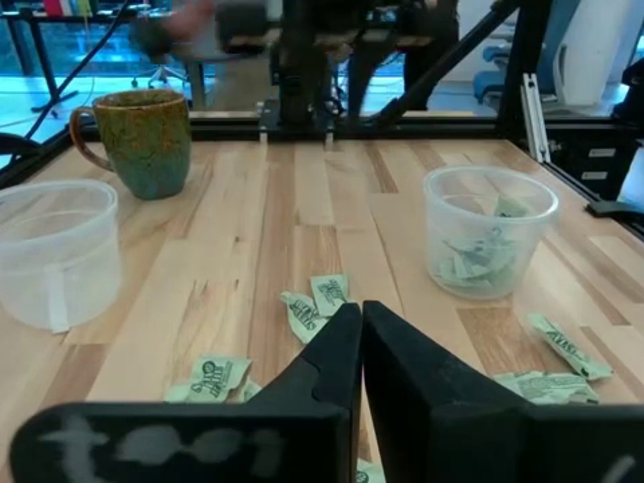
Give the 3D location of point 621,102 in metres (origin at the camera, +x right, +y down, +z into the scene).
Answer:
(0.559, -0.259, 0.800)

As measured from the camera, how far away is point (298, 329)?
1.104 ft

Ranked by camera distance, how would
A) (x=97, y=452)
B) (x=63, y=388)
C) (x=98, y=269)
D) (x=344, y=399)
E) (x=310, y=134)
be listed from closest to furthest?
1. (x=97, y=452)
2. (x=344, y=399)
3. (x=63, y=388)
4. (x=98, y=269)
5. (x=310, y=134)

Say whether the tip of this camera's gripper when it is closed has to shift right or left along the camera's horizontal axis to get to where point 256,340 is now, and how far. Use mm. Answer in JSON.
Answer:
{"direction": "left", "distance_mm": 60}

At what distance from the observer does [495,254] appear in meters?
0.346

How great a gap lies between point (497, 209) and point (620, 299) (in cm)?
13.3

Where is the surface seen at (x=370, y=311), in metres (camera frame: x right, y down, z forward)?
(0.011, 0.016, 0.097)

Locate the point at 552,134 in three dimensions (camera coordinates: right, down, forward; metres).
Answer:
(0.412, -0.191, 0.772)

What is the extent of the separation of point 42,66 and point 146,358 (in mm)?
4767

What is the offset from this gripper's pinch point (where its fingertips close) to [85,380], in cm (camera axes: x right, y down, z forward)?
(-17.3, 7.5, 18.5)

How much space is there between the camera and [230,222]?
49.4cm

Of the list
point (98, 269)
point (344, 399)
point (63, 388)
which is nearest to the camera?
point (344, 399)

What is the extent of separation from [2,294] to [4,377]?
0.061 meters

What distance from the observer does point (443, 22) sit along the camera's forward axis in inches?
13.82

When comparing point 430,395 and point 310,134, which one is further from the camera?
point 310,134

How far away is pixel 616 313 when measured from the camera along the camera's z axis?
0.364 meters

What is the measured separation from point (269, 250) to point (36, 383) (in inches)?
8.79

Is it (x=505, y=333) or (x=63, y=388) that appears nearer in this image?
(x=63, y=388)

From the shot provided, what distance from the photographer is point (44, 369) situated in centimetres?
30.2

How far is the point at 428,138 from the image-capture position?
0.775m

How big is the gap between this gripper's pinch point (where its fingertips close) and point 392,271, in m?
0.307

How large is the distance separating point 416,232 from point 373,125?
34.3cm

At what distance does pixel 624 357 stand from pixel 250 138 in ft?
2.045

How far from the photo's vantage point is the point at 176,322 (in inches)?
13.60

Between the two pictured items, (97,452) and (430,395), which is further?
(430,395)

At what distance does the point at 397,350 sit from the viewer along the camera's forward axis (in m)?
0.076

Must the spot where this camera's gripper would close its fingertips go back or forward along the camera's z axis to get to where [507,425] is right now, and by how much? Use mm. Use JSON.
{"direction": "back", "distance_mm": 69}
